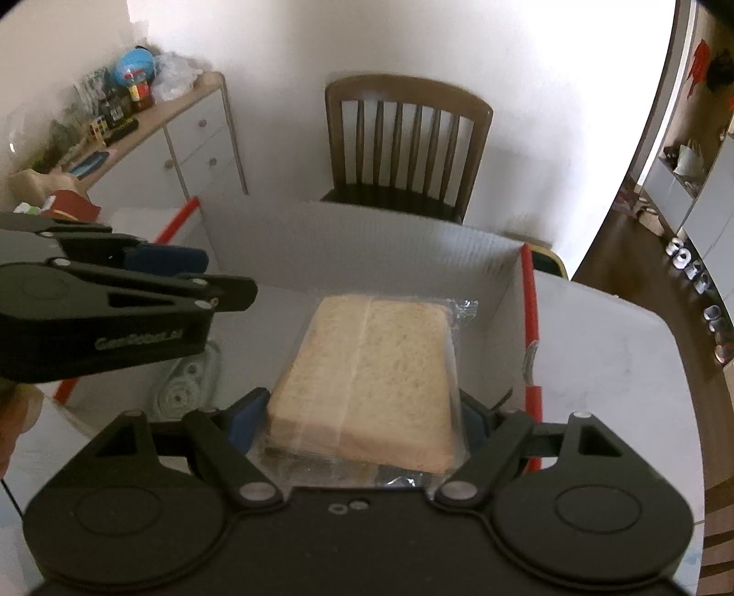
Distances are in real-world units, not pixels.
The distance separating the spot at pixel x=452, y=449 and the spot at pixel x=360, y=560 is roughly 7.3 centimeters.
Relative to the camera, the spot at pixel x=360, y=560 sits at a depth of 4.0 centimeters.
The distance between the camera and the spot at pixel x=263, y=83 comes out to 81.8 centimeters.
